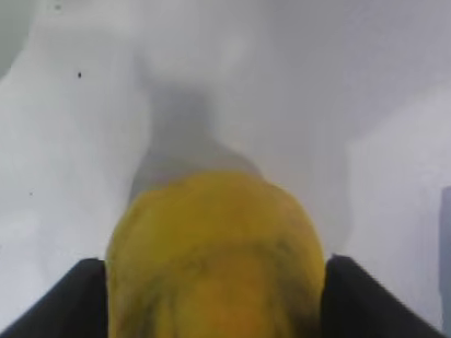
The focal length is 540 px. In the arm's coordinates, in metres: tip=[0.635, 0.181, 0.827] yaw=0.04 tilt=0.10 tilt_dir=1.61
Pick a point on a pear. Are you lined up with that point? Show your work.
Pear: pixel (215, 305)
Spot straight below the gripper: (214, 297)
Error right in the image ≈ -0.001 m
Error up in the image ≈ 0.008 m
Image right, in the arm's axes = (cos(yaw), sin(yaw)) = (cos(0.04), sin(0.04)) = (0.999, 0.040)
Image up, in the arm's axes = (-sin(yaw), cos(yaw)) = (-0.040, 0.999)
Move = error right × image right + error up × image up = -0.001 × (0.999, 0.040) + 0.008 × (-0.040, 0.999) = (-0.001, 0.008) m
Goal = tip + move = (0.635, 0.181) + (-0.001, 0.008) = (0.634, 0.189) m
Distance to move = √((-0.001)² + 0.008²) = 0.008 m
Lined up (within 0.02 m)? 0.008 < 0.02, so yes
